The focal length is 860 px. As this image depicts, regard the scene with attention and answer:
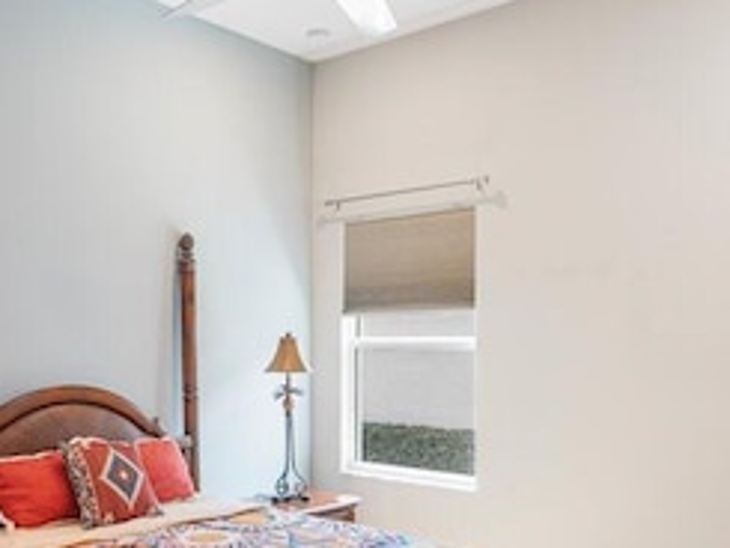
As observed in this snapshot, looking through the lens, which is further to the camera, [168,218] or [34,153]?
[168,218]

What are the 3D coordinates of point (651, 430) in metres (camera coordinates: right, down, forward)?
(1.19, 0.68, 4.00)

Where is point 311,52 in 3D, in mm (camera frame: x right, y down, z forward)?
(-341, -1283, 5076)

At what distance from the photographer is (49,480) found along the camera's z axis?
327 centimetres

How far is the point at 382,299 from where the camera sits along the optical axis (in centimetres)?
490

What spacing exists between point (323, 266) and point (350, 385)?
716 mm

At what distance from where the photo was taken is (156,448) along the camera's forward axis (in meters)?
3.78

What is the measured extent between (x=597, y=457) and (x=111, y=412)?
2205mm

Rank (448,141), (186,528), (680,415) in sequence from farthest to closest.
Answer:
1. (448,141)
2. (680,415)
3. (186,528)

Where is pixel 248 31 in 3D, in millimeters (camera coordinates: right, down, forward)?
(-651, -1311, 4680)

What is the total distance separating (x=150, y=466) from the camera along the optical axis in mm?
3690

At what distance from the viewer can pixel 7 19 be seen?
3546mm

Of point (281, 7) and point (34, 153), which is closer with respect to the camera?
point (34, 153)

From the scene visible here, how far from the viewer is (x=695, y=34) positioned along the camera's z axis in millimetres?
3983

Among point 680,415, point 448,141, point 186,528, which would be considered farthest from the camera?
point 448,141

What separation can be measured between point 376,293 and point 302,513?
1.55 meters

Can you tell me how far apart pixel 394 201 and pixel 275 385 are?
48.5 inches

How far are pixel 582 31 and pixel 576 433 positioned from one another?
72.8 inches

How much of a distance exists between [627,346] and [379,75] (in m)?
1.98

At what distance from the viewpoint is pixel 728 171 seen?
3.89 m

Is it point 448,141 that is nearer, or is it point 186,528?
point 186,528

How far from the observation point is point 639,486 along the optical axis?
13.2 feet

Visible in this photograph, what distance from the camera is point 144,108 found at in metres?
4.18
